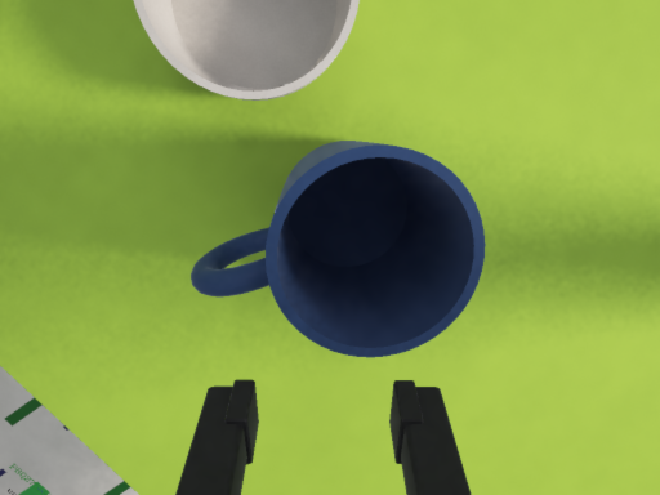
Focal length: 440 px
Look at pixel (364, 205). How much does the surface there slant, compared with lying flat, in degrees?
0 deg

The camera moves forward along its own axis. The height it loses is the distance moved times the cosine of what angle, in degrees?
16 deg

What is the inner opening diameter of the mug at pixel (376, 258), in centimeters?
6.4cm

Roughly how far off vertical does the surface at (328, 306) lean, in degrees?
1 deg

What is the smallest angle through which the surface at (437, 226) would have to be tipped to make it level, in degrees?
89 deg

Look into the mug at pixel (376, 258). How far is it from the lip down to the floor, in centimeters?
8.4cm

